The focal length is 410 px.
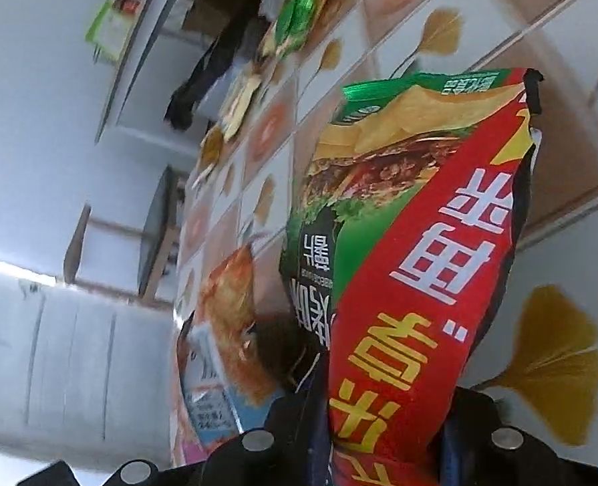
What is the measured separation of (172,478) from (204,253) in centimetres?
40.9

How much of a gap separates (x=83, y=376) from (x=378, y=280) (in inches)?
81.36

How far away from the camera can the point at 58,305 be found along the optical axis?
1.810m

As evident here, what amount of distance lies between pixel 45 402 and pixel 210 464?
6.749ft

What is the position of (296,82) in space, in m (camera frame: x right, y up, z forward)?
(-0.007, 0.156, 0.382)

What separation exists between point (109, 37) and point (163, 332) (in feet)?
4.714

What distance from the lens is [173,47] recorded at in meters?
1.659

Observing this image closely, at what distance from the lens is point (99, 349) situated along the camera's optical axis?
6.028 feet

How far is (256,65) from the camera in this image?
1.709 feet

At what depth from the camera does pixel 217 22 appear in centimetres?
168.9

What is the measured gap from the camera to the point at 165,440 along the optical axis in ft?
5.852

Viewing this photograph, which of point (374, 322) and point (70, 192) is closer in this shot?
point (374, 322)

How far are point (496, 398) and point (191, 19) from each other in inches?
79.20

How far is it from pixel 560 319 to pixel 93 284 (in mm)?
1520

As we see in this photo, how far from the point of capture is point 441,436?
8.1 centimetres

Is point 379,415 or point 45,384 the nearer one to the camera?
point 379,415

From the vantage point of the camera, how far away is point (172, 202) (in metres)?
1.353

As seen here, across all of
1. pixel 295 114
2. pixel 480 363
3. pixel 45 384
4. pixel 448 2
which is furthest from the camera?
pixel 45 384

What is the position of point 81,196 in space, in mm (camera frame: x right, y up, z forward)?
(-1048, 223, 1759)

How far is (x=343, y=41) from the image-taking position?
0.320 meters

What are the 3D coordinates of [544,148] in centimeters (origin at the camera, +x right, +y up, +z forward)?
(8.9, 3.6, 12.9)

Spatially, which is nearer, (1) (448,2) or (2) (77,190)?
(1) (448,2)

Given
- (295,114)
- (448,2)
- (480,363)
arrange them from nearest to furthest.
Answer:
1. (480,363)
2. (448,2)
3. (295,114)
